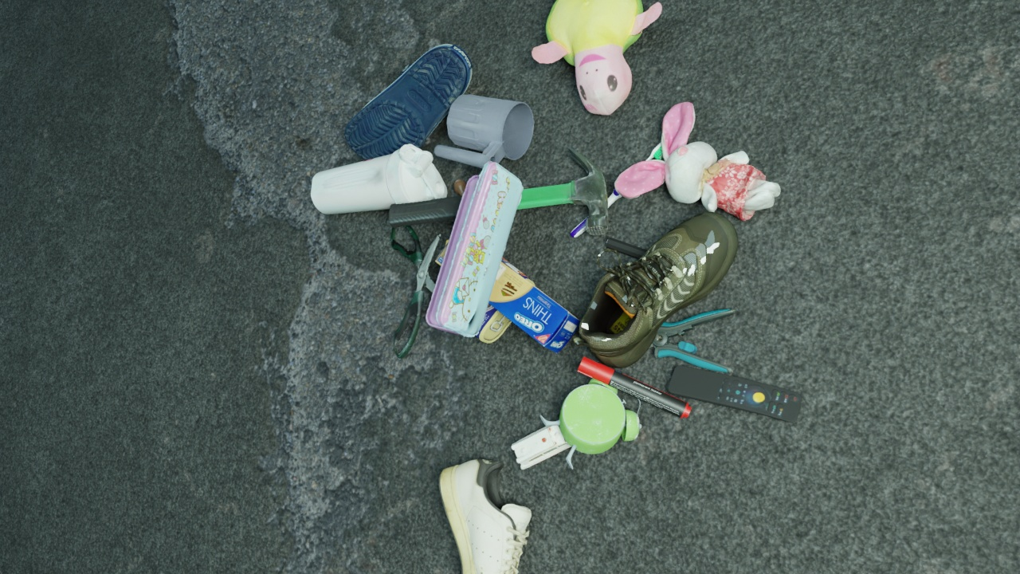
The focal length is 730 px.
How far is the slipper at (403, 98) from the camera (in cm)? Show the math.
Opposite edges: (359, 155), (468, 58)
Physical span parallel to the image plane ≈ 23.1 cm
Span in the image = √((468 - 359)² + (155 - 58)²) = 146 px
Distance = focal length · physical span / span in the image = 730 · 23.1 / 146 = 115.5 cm
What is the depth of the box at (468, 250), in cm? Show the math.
Opposite edges: (500, 165), (449, 332)
Physical span parallel to the image plane ≈ 21.9 cm
Span in the image = √((500 - 449)² + (332 - 165)²) = 175 px
Distance = focal length · physical span / span in the image = 730 · 21.9 / 175 = 91.4 cm
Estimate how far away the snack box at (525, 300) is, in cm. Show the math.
Opposite edges: (491, 295), (579, 321)
Physical span parallel to the image plane ≈ 12.1 cm
Span in the image = √((579 - 491)² + (321 - 295)²) = 92 px
Distance = focal length · physical span / span in the image = 730 · 12.1 / 92 = 96.0 cm
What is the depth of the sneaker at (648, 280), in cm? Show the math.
Opposite edges: (588, 349), (727, 218)
Physical span parallel to the image plane ≈ 22.9 cm
Span in the image = √((727 - 588)² + (349 - 218)²) = 191 px
Distance = focal length · physical span / span in the image = 730 · 22.9 / 191 = 87.5 cm
